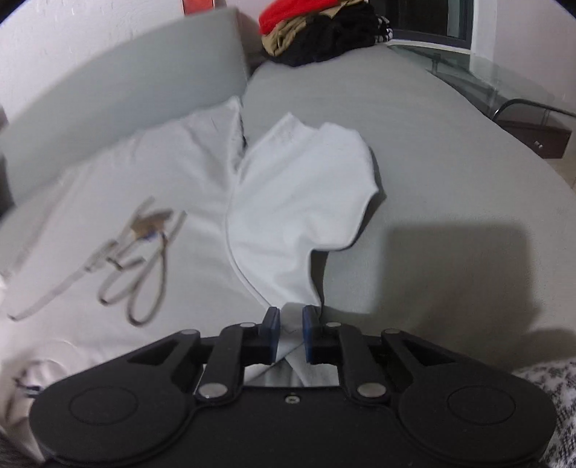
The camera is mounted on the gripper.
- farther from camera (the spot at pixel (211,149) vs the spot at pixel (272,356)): the spot at pixel (211,149)
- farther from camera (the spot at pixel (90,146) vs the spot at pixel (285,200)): the spot at pixel (90,146)
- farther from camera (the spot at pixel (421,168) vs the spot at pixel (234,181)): the spot at pixel (234,181)
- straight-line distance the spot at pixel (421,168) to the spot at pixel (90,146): 0.658 m
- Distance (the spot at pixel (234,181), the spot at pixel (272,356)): 0.220 m
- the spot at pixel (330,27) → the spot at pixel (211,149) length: 0.280 m
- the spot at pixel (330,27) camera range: 0.343 m
